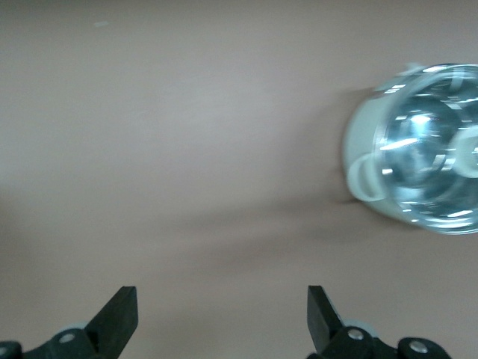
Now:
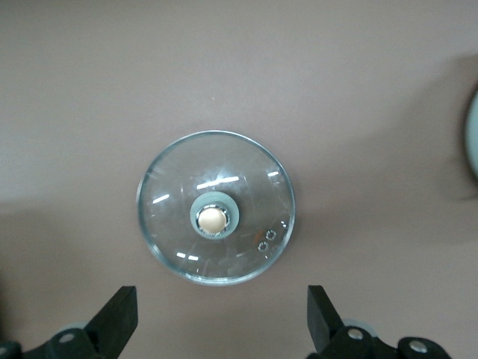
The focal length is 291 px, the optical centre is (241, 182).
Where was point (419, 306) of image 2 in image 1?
[308, 287]
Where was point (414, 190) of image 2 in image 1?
[305, 192]
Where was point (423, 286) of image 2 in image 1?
[311, 271]
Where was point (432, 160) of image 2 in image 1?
[319, 169]
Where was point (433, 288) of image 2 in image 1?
[319, 273]
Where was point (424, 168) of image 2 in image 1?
[313, 175]
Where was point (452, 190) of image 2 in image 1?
[335, 194]
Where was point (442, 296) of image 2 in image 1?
[326, 280]
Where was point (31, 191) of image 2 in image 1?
out of view
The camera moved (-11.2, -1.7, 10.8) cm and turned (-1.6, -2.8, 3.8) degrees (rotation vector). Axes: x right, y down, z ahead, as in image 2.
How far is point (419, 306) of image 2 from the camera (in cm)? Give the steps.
Match in image 1: (308, 287)
Lens distortion: small
Without the rotation = (308, 287) rotated by (1.6, 2.8, -3.8) degrees = (329, 274)
Shift in x = 329 - 419 = -90 px
Pixels from centre = 329 - 241 = 88 px
Depth = (focal length * move right - pixels from centre * move ahead) / shift = (291 * (-11.2) - 88 * 10.8) / (-90) = (-3259.2 - 950.4) / (-90) = -4209.6 / (-90) = 46.8 cm
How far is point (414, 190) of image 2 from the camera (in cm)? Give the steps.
Match in image 1: (305, 192)
Lens distortion: small
Without the rotation = (305, 192) rotated by (1.6, 2.8, -3.8) degrees = (320, 179)
Shift in x = 320 - 414 = -94 px
Pixels from centre = 320 - 241 = 79 px
Depth = (focal length * move right - pixels from centre * move ahead) / shift = (291 * (-11.2) - 79 * 10.8) / (-94) = (-3259.2 - 853.2) / (-94) = -4112.4 / (-94) = 43.7 cm
